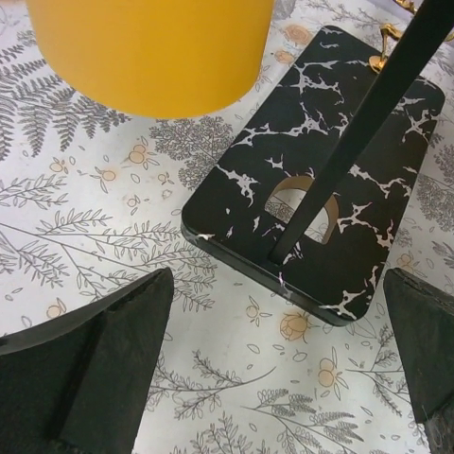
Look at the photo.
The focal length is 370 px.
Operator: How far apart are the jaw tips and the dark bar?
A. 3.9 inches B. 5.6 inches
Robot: A
